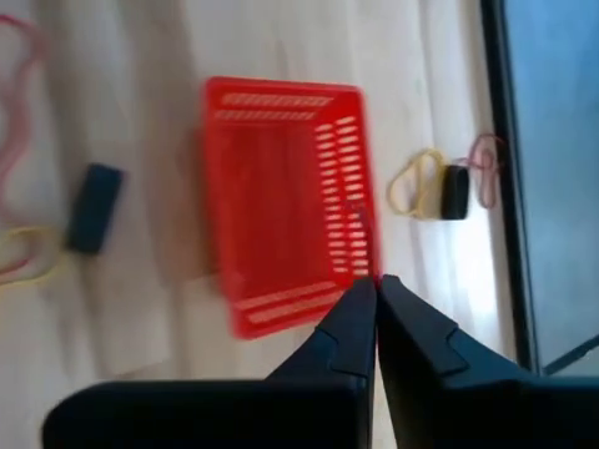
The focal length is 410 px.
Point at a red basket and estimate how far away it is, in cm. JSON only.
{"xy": [290, 198], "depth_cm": 31.2}
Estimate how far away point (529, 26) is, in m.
1.97
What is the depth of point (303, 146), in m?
0.32
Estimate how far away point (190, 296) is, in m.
0.27
